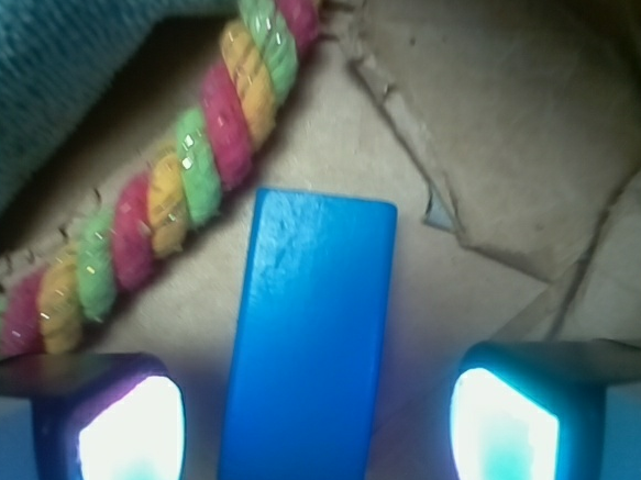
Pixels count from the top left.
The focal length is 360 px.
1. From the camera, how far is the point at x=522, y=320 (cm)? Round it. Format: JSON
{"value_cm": 9}
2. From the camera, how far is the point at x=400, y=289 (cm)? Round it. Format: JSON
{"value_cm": 9}
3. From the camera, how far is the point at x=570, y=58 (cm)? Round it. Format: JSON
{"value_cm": 10}
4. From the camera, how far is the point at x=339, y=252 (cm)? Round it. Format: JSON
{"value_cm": 8}
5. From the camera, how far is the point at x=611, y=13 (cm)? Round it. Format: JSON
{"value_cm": 9}
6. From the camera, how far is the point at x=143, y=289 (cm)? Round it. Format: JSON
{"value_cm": 9}
